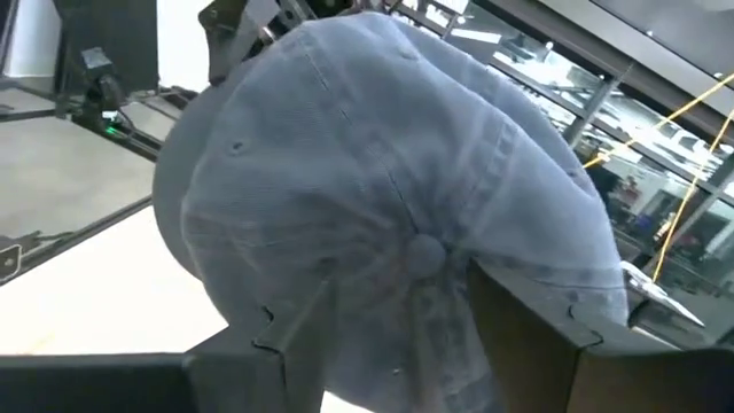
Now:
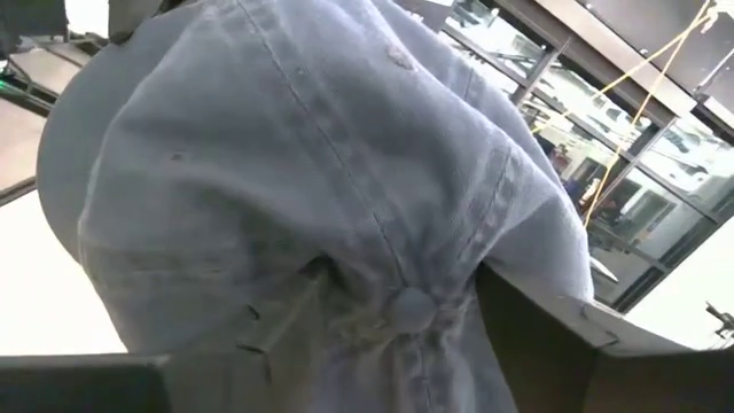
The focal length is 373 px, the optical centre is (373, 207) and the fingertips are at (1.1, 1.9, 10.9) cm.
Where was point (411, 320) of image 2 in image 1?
[425, 264]
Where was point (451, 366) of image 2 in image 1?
[463, 315]
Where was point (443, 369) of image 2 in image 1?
[457, 315]
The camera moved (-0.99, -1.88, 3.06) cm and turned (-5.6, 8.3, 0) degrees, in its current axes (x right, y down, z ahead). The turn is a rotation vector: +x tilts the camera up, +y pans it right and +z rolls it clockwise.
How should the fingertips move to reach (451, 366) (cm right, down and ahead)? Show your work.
Same point in image 1: (463, 315)
Lens distortion: small
With the camera's turn undone = (463, 315) rotated by (5.6, -8.3, 0) degrees = (406, 274)
Shift in y = 274 − 366 = -92 px
Pixels from centre = 274 − 207 = 67 px
Depth = (focal length × move down − pixels from centre × move ahead) ÷ shift = (373 × (-1.88) − 67 × 3.06) ÷ (-92) = (-701.24 − 205.02) ÷ (-92) = -906.26 ÷ (-92) = 9.9 cm
Right of the camera = (x − centre x) × depth ÷ focal length = (451 − 373) × 9.9 ÷ 373 = 2.1 cm
Down from the camera = (y − centre y) × depth ÷ focal length = (366 − 207) × 9.9 ÷ 373 = 4.2 cm
From the fingertips = (right, down, depth) − fingertips = (2.1, 4.2, 9.9) − (1.1, 1.9, 10.9) = (1.0, 2.3, -1.0) cm
Between the fingers? no
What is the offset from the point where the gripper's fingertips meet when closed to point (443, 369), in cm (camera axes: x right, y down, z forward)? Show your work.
Same point in image 1: (457, 315)
Lens distortion: small
With the camera's turn undone = (457, 315) rotated by (5.6, -8.3, 0) degrees = (400, 275)
Shift in y = 275 − 369 = -94 px
Pixels from centre = 275 − 207 = 68 px
Depth = (focal length × move down − pixels from centre × move ahead) ÷ shift = (373 × (-1.88) − 68 × 3.06) ÷ (-94) = (-701.24 − 208.08) ÷ (-94) = -909.32 ÷ (-94) = 9.7 cm
Right of the camera = (x − centre x) × depth ÷ focal length = (443 − 373) × 9.7 ÷ 373 = 1.8 cm
Down from the camera = (y − centre y) × depth ÷ focal length = (369 − 207) × 9.7 ÷ 373 = 4.2 cm
From the fingertips = (right, down, depth) − fingertips = (1.8, 4.2, 9.7) − (1.1, 1.9, 10.9) = (0.7, 2.3, -1.2) cm
Between the fingers? no
